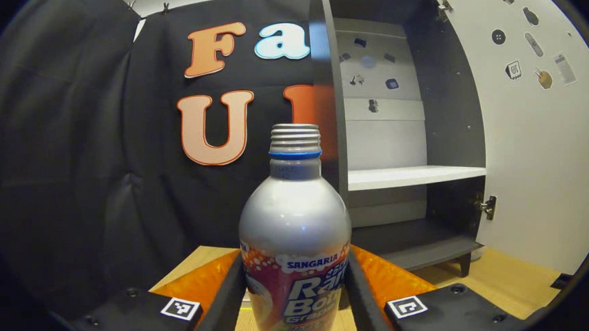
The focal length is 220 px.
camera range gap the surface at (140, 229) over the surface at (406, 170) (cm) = 19.5
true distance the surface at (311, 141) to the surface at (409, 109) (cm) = 62.3
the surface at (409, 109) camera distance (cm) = 59.6
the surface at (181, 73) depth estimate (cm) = 71.3
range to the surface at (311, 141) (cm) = 11.3
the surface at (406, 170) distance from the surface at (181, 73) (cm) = 86.6
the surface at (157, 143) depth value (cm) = 73.6
